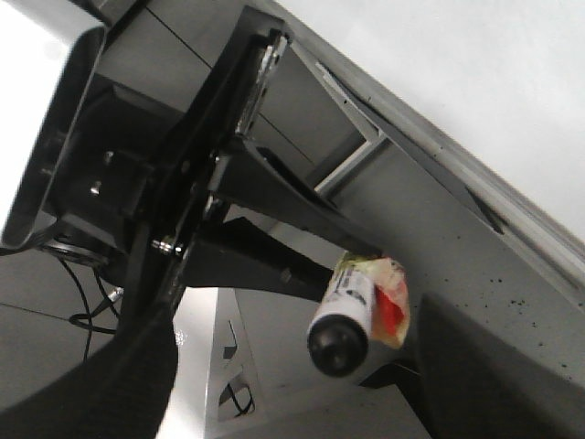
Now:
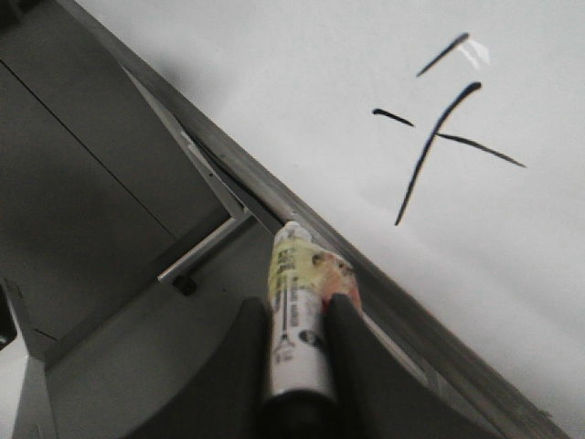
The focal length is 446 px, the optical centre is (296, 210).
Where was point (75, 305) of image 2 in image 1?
hidden
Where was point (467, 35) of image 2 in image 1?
out of view
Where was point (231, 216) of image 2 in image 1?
[367, 139]
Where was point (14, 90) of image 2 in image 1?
[169, 43]
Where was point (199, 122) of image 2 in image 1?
[344, 66]
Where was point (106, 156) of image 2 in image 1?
hidden
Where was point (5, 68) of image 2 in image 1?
[161, 24]
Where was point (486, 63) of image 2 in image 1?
out of view
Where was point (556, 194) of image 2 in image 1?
out of view
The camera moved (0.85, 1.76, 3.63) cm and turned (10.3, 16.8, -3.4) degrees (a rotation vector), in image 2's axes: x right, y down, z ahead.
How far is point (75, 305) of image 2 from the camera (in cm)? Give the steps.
Match in image 1: hidden, so can't triangulate
Depth by eye ≈ 131.3 cm
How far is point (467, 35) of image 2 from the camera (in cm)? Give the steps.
Match in image 1: out of view, so can't triangulate
Depth by eye ≈ 18.6 cm
